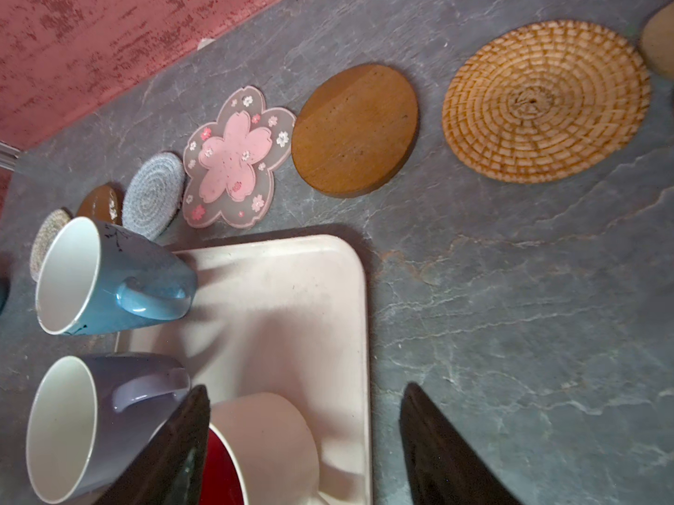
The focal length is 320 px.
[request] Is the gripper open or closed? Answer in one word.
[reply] Open
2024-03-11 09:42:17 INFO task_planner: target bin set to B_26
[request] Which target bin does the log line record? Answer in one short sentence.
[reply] The target bin is B_26.
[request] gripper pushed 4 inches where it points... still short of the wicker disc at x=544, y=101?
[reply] Yes.
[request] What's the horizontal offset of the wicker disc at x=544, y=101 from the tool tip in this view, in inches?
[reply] 6.1 inches right.
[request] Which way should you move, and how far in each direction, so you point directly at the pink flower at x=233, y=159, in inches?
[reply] 2.9 inches left, 0.0 inches up.
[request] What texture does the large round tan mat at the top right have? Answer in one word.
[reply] Woven
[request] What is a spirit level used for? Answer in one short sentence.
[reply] A spirit level is used to check whether a surface is perfectly horizontal or vertical.
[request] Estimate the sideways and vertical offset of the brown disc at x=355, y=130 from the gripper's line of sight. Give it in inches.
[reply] 1.7 inches right, 1.6 inches up.
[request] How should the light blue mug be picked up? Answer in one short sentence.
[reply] Grip it gently by its handle or body so that it doesn't slip or chip.
